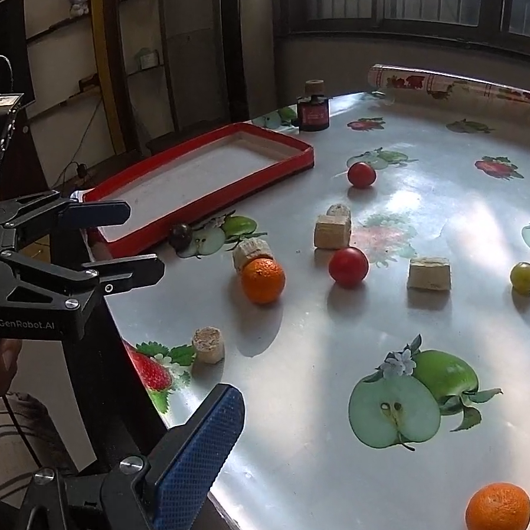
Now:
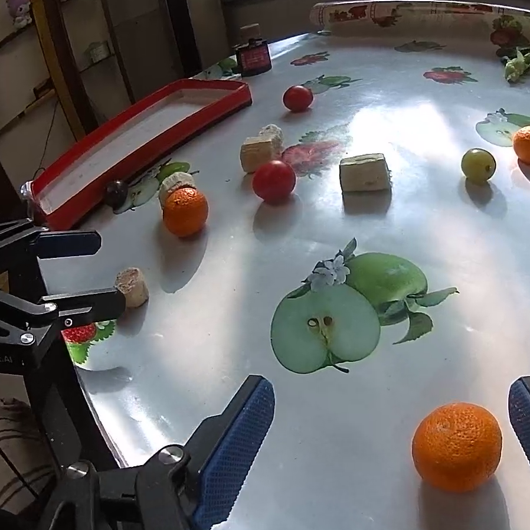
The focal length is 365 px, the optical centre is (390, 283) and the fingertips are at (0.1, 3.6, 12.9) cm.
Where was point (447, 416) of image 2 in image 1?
[496, 492]
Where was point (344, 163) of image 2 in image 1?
[415, 263]
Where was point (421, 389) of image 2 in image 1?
[471, 470]
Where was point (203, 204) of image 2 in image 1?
[282, 277]
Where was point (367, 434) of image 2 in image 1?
[428, 501]
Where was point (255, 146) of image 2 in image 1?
[328, 226]
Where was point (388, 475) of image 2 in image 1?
out of view
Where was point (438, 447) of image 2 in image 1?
[489, 514]
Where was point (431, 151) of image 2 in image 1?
[483, 254]
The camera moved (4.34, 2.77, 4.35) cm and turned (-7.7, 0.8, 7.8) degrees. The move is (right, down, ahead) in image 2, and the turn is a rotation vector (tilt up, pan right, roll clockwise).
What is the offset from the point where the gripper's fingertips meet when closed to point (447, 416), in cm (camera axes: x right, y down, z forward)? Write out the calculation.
Same point in image 1: (496, 492)
Lens distortion: too large to triangulate
Estimated depth ≈ 12.8 cm
Right of the camera ≈ 2.1 cm
Down from the camera ≈ 4.9 cm
From the fingertips = (right, down, depth) - fingertips = (2.1, 4.9, 12.8) - (0.1, 3.6, 12.9) = (2.0, 1.3, -0.1) cm
Between the fingers? maybe
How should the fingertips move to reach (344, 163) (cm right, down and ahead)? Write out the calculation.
Same point in image 1: (415, 263)
Lens distortion: small
Without the rotation = (415, 263) rotated by (7.7, -0.8, -7.8) degrees = (404, 210)
Shift in x = 404 - 344 = 60 px
Pixels from centre = 404 - 390 = 14 px
Depth = (focal length × move right - pixels from centre × move ahead) / shift = (365 × 4.34 - 14 × 4.35) / 60 = (1584.1 - 60.9) / 60 = 1523.2 / 60 = 25.4 cm
Right of the camera ≈ -3.3 cm
Down from the camera ≈ -8.7 cm
From the fingertips = (right, down, depth) - fingertips = (-3.3, -8.7, 25.4) - (0.1, 3.6, 12.9) = (-3.4, -12.3, 12.5) cm
Between the fingers? no
